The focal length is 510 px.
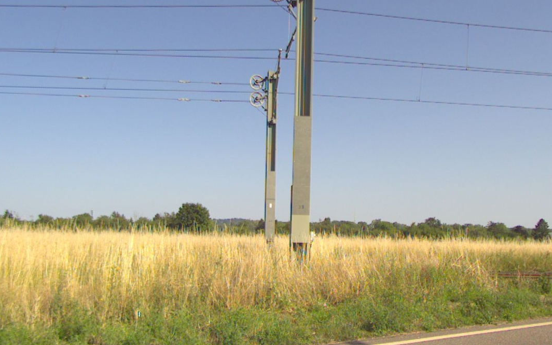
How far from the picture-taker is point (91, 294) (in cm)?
697

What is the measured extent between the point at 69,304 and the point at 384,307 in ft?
14.1

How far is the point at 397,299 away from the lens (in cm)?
855

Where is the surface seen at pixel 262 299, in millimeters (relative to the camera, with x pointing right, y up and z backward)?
(-215, -1902, -7842)

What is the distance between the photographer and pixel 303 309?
303 inches

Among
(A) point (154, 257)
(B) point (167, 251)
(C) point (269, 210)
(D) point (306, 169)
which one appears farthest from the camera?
(C) point (269, 210)

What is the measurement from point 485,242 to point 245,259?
1483cm

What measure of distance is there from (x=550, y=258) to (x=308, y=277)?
15199 mm

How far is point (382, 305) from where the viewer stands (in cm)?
803

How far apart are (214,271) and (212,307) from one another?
883 millimetres

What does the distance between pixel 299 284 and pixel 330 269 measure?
69 cm

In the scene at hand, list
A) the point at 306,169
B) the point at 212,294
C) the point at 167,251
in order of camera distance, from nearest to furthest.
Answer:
the point at 212,294 < the point at 167,251 < the point at 306,169

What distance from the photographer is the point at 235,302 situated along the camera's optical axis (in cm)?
718

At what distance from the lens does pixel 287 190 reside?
1049 cm

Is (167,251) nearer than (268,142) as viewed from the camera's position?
Yes

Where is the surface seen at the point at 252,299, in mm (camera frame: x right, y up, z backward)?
(-363, -1897, -7833)

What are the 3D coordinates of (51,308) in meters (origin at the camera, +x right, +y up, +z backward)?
(-2.87, -1.67, -6.39)

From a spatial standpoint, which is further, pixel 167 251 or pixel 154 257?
pixel 167 251

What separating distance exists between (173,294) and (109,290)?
962 millimetres

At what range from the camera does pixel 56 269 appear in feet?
26.2

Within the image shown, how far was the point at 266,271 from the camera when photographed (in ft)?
26.6

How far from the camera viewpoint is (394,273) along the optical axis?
30.3ft
